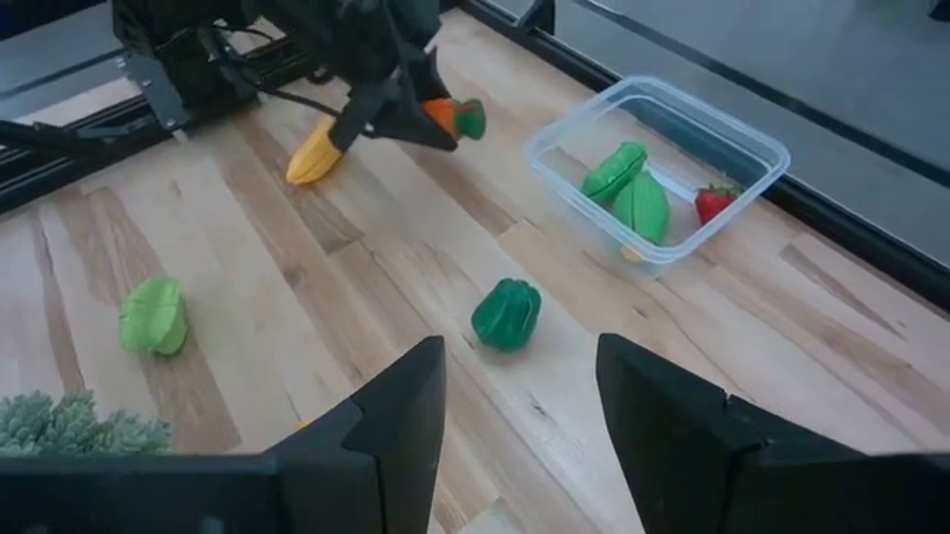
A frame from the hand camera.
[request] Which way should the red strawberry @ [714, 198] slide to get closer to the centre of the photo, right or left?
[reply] Left.
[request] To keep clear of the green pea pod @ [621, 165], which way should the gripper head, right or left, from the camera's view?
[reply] Left.
